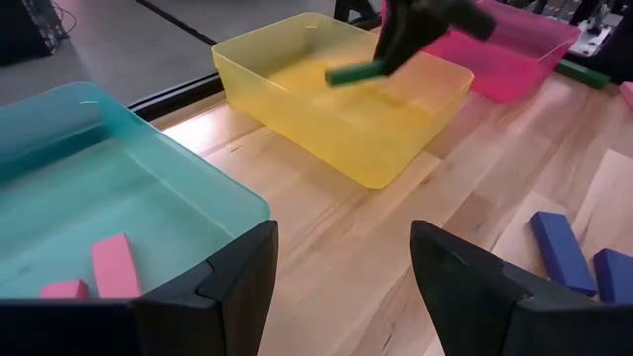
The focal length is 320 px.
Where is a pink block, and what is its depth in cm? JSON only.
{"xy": [113, 260], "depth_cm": 23.3}
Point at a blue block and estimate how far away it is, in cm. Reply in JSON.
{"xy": [564, 258], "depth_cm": 25.7}
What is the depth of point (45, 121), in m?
0.298
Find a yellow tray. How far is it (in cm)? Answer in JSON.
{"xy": [390, 122], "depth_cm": 39.8}
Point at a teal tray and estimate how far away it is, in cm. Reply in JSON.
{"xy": [100, 179], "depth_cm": 30.9}
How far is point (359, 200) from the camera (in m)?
0.311
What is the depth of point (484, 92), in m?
0.456
